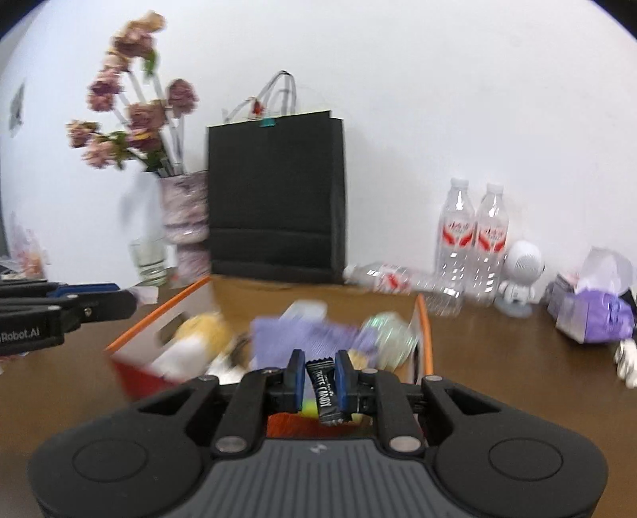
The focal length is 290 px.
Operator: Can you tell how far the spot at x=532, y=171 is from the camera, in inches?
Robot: 16.5
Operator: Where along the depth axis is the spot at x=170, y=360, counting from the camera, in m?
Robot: 0.281
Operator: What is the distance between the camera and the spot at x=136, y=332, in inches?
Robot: 12.1
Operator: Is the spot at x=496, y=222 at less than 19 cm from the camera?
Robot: No.
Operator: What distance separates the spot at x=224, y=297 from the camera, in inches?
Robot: 18.3
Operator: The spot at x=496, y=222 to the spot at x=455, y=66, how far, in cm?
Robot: 30.3
